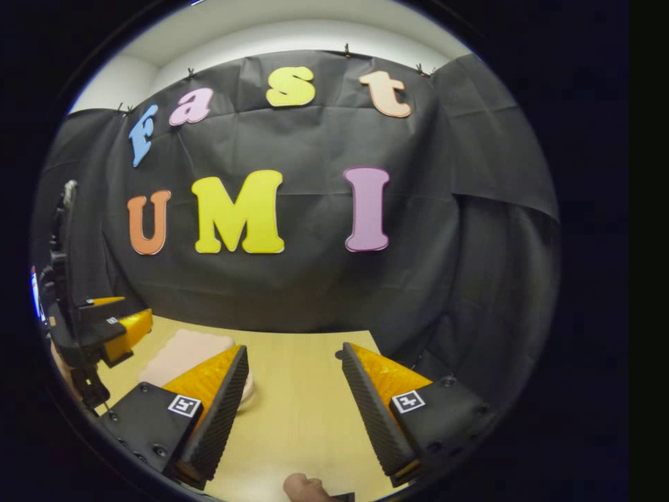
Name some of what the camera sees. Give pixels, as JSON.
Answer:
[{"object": "suitcase", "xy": [182, 355]}]

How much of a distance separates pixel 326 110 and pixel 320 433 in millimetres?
1118

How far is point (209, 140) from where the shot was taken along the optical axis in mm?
666

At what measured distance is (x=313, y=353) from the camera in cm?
75.5

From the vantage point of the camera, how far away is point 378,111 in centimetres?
70.7

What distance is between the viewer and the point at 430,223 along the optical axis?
84.0 cm

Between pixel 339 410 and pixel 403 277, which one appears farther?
pixel 403 277

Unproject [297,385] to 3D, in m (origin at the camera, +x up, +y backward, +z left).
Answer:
(-0.459, -0.572, 0.095)

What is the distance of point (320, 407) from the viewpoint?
0.49 meters

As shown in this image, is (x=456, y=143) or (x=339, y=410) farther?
(x=456, y=143)

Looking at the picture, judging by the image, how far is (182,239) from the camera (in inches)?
28.95

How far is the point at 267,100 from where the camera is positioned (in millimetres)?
653

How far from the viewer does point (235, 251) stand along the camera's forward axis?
2.441 ft

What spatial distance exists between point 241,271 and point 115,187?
85.5cm

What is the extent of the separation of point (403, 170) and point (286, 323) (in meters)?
0.78

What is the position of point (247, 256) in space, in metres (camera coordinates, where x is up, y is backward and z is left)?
(-0.019, -0.747, 0.296)

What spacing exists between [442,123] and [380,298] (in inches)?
35.62
